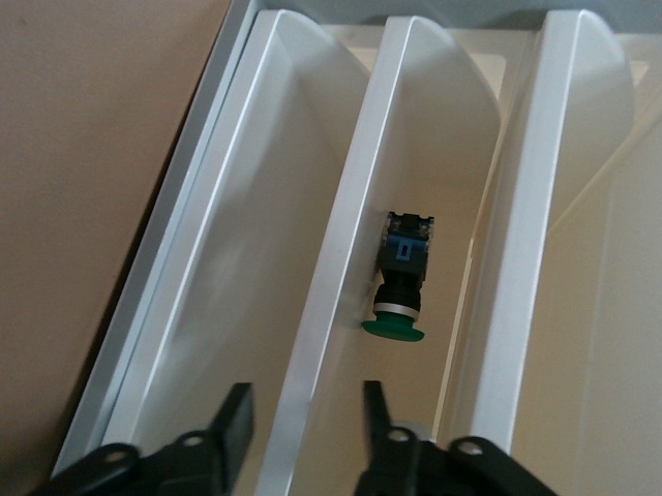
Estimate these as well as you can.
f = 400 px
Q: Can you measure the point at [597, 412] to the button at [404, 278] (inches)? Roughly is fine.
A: 5 in
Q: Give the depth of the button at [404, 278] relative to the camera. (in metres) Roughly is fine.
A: 0.25 m
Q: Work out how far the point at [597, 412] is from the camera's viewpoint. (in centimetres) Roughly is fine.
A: 22 cm
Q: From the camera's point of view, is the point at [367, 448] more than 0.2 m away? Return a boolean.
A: false
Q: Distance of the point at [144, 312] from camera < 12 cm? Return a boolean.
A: false
